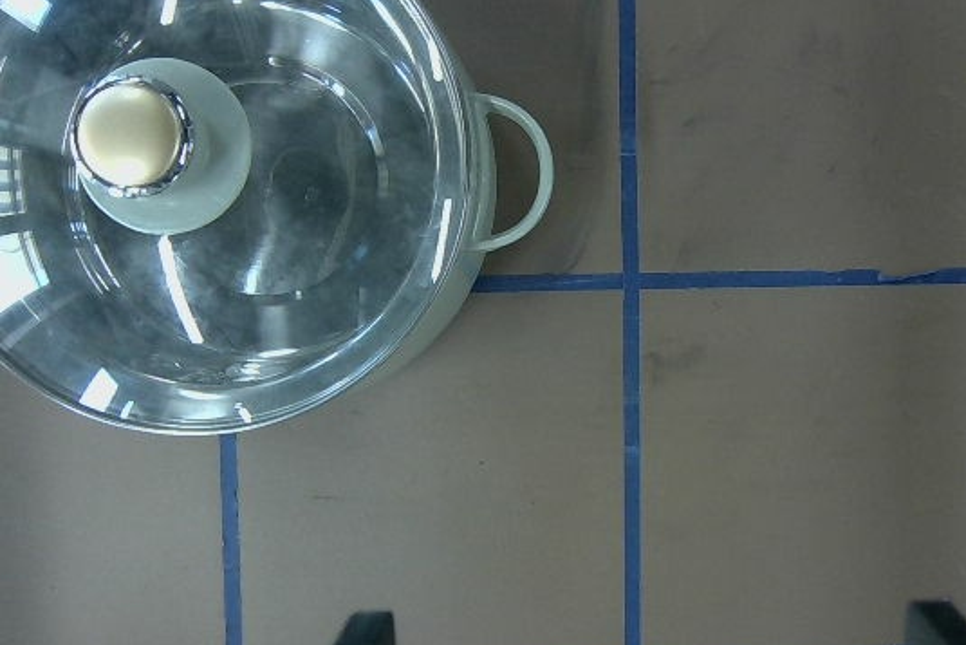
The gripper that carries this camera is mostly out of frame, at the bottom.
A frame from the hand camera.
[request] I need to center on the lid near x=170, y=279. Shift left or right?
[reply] left
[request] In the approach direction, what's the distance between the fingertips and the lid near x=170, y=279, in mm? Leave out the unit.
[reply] 275
